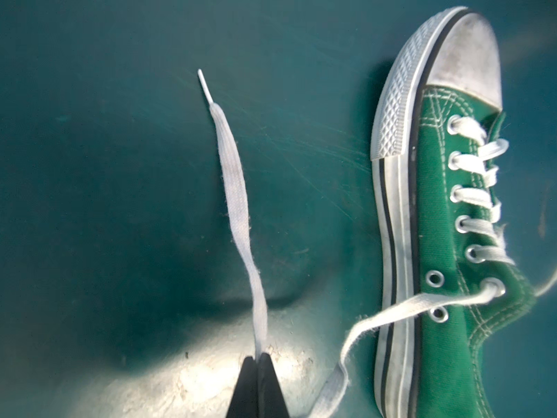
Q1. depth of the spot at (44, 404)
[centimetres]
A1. 8.6 centimetres.

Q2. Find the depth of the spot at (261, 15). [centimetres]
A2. 13.7 centimetres.

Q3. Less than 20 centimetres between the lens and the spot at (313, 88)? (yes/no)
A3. Yes.

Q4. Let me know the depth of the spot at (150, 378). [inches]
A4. 4.1 inches.

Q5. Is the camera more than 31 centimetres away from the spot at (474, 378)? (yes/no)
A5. No.

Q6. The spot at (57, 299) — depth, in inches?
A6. 3.6 inches.

